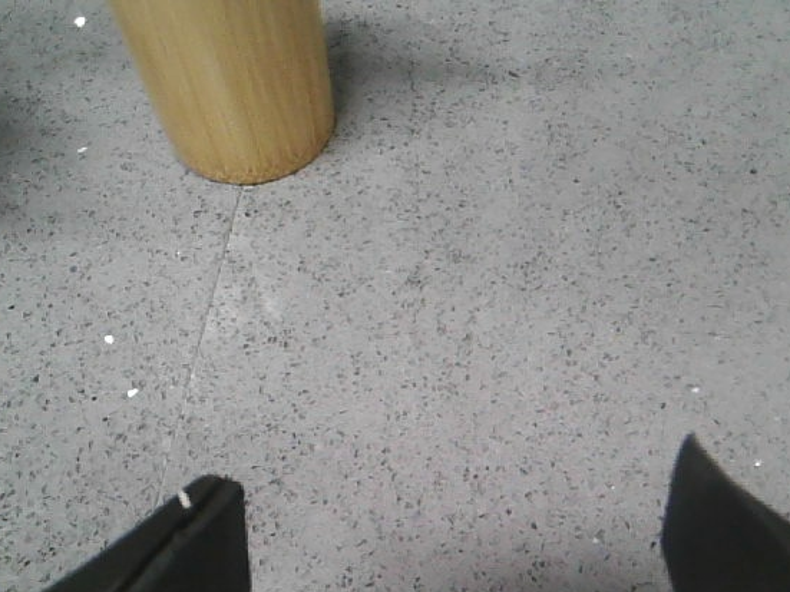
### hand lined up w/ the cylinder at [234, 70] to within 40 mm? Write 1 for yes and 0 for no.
0

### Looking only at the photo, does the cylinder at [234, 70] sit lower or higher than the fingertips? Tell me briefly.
The cylinder at [234, 70] is higher in the photo.

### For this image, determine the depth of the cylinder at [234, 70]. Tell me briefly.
The scene depth at the cylinder at [234, 70] is 274 mm.

